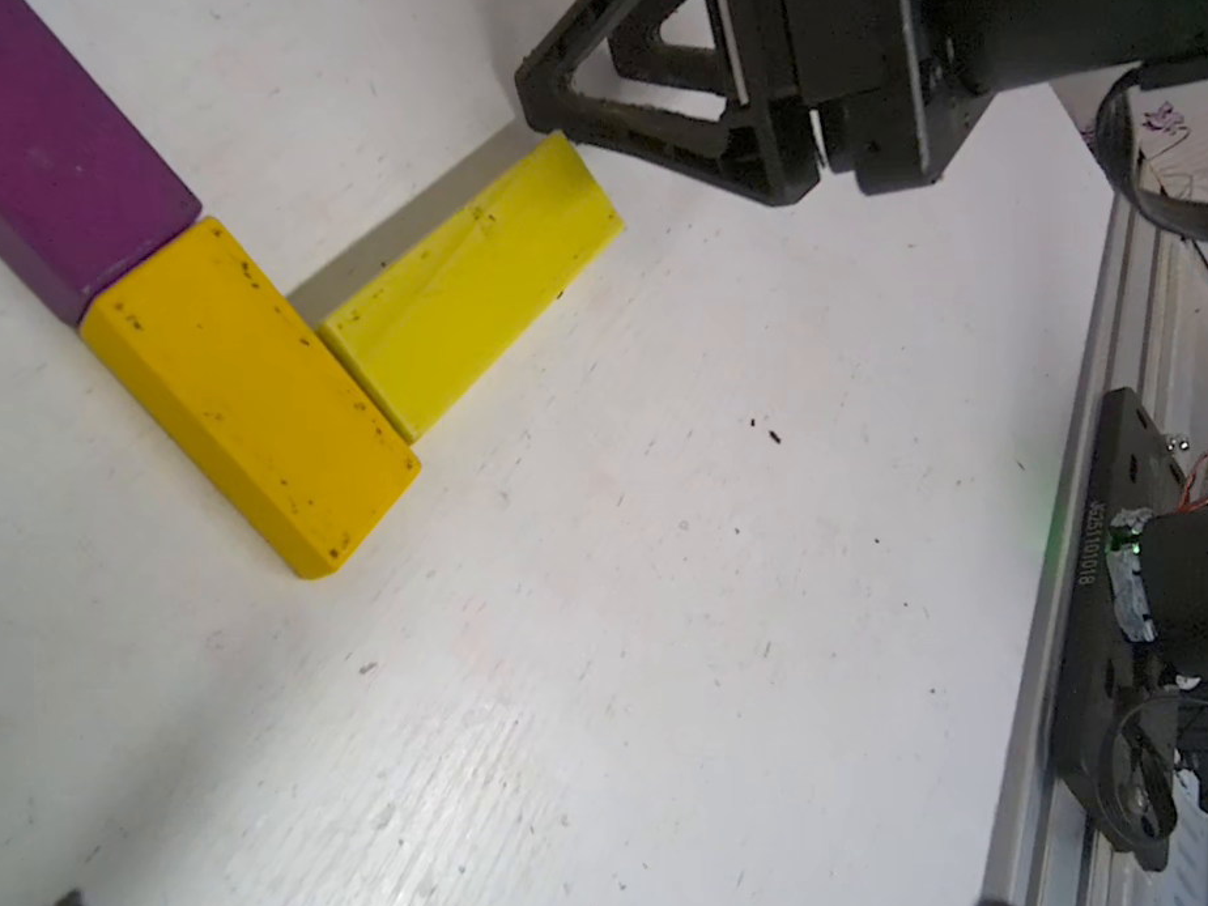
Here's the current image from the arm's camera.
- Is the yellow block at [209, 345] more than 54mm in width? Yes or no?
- no
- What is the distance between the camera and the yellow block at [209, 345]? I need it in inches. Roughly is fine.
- 6in
